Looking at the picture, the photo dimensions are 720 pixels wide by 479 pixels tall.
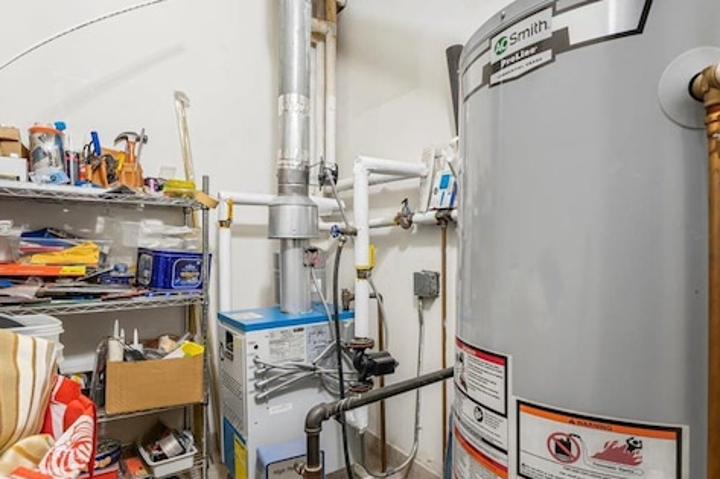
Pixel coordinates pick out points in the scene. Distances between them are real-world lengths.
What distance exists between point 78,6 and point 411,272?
1.96 m

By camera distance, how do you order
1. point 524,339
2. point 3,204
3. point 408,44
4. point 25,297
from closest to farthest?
point 524,339
point 25,297
point 3,204
point 408,44

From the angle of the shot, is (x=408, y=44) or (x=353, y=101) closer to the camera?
(x=408, y=44)

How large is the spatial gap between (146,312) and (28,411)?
150 centimetres

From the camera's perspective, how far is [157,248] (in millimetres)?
1772

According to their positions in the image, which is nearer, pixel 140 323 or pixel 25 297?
pixel 25 297

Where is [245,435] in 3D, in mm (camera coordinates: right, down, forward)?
(-433, 744, 1598)

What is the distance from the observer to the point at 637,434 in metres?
0.47

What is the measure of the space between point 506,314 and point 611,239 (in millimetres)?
165

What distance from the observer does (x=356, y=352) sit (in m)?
1.66

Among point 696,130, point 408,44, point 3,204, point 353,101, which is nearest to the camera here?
point 696,130

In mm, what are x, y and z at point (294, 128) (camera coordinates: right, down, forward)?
(-289, -495, 1820)

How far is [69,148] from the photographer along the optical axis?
1.67 meters

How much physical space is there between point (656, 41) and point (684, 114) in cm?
9

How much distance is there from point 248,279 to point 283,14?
53.8 inches

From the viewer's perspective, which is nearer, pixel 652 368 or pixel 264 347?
pixel 652 368

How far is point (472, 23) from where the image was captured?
5.57 ft

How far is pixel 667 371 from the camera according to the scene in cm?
46

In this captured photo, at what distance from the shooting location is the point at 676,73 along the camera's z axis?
45 cm

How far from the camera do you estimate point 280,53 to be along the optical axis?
1.86m

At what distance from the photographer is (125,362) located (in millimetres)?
1572

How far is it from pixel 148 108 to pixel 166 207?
0.49 metres

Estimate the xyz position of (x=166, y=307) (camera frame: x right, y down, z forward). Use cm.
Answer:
(-95, 33, 206)
